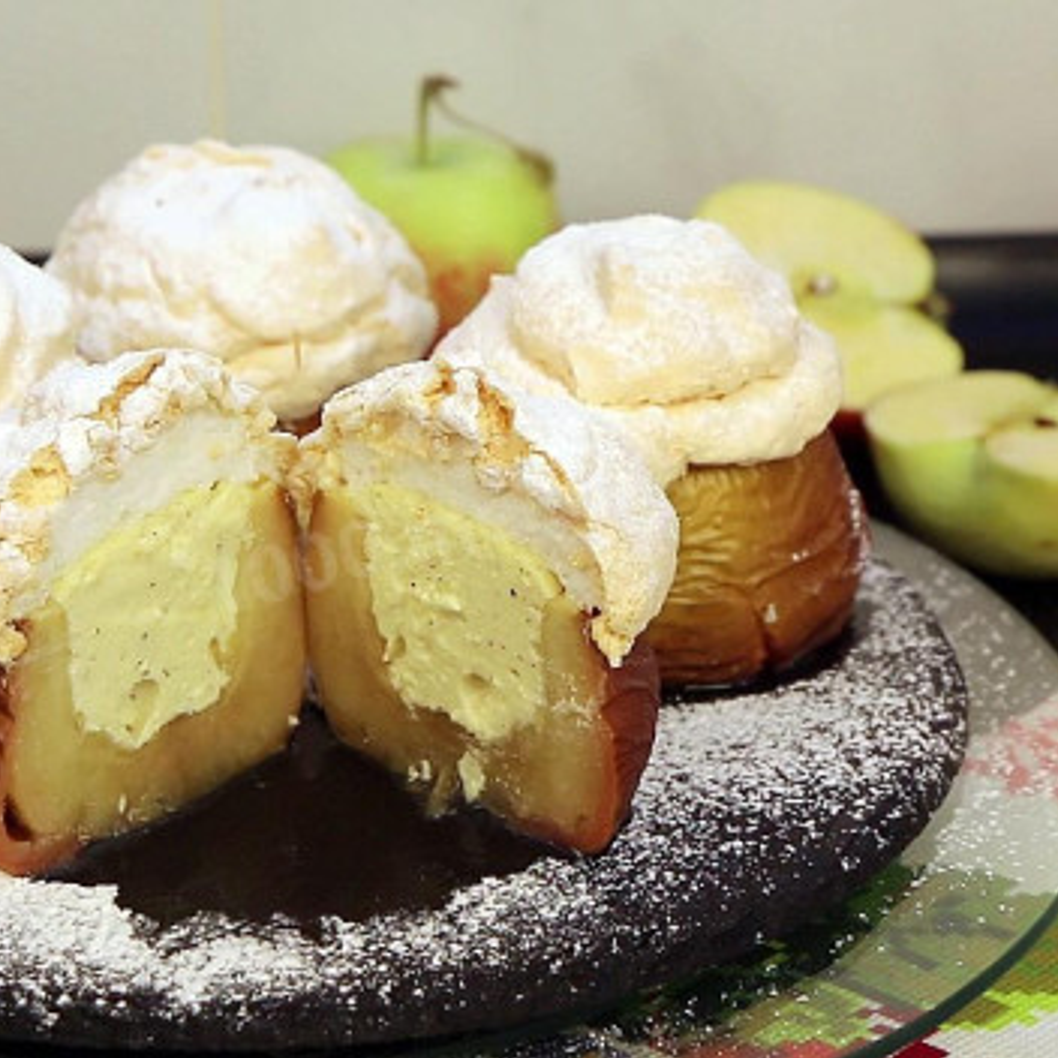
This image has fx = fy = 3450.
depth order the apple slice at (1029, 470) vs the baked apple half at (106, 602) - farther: The apple slice
